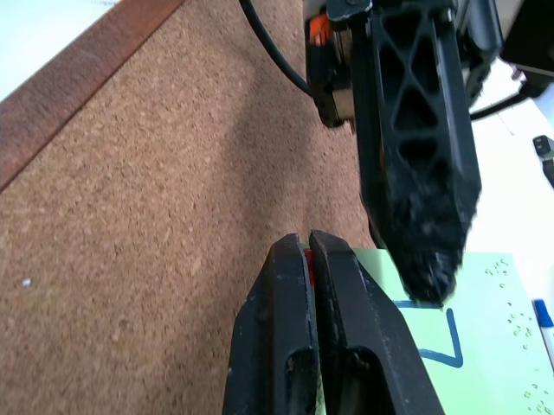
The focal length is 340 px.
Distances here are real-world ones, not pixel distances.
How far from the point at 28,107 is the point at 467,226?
5.68 inches

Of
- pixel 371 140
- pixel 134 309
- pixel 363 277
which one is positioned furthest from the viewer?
pixel 134 309

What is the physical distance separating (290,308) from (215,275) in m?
0.09

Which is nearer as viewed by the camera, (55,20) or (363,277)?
(363,277)

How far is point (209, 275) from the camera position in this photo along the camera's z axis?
0.475 ft

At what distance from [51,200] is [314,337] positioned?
10.2 cm

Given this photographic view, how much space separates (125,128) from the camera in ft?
0.45

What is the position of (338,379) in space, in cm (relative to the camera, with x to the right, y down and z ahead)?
(1.2, 3.1, 6.1)

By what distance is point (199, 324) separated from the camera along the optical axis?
0.448ft

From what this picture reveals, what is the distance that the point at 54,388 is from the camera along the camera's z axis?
10.3cm

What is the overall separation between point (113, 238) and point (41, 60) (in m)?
0.07

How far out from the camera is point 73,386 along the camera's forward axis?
0.348 feet

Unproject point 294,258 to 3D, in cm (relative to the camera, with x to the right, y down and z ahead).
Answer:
(0.5, 1.2, 7.9)

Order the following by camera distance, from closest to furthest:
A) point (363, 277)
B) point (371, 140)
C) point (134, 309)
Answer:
point (363, 277) → point (371, 140) → point (134, 309)

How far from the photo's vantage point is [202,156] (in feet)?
0.52

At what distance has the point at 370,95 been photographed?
9.8 centimetres

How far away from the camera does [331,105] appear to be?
0.12 meters

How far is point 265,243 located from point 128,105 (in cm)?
8.7

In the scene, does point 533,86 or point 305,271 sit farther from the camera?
point 533,86

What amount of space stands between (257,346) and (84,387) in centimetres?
8.1

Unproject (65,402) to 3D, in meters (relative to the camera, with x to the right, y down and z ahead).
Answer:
(-0.064, 0.060, 0.104)

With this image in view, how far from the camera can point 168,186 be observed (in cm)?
14.3
